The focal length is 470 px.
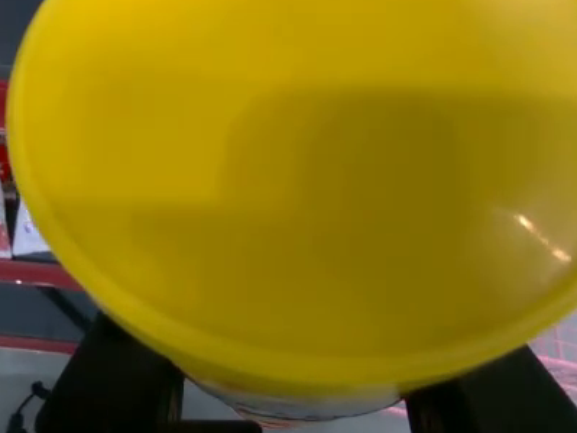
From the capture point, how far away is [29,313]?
39.37 inches

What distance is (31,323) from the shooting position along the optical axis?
3.263ft

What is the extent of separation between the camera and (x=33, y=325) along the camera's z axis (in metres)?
0.994

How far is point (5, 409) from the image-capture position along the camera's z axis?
3.345 ft

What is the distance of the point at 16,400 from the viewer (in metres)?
1.027
